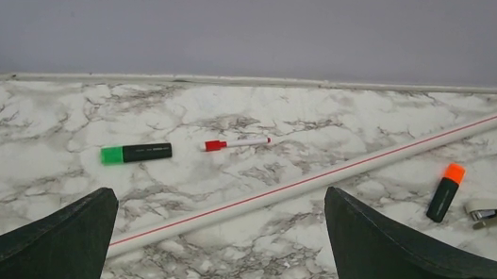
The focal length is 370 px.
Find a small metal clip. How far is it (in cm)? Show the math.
Pixel: (490, 213)
Opposite edges: (488, 199), (494, 225)
Size in the image = √((494 − 488)² + (225 − 199)²) = 27 px
True size ≈ 4.3 cm
Depth = focal length × true size / size in the image = 370 × 4.3 / 27 = 58.9 cm
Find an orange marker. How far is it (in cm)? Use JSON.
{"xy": [451, 182], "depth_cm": 57.8}
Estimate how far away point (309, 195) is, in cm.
56.3
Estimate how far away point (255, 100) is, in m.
0.64
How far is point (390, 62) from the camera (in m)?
0.64
